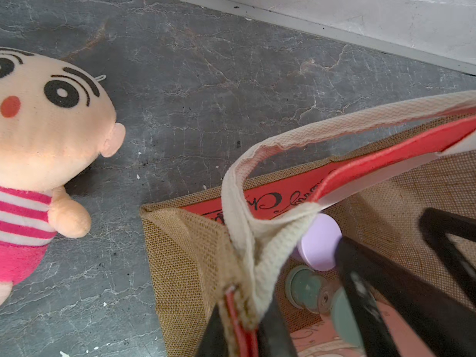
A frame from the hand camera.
Along where the gripper points, the separation between its tips and the pink plush doll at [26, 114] is 11.1cm.
The lateral correction needed for the pink plush doll is to the left.
To bring the jaws onto the pink plush doll vertically in the wrist view, the gripper should travel 3.2cm up.
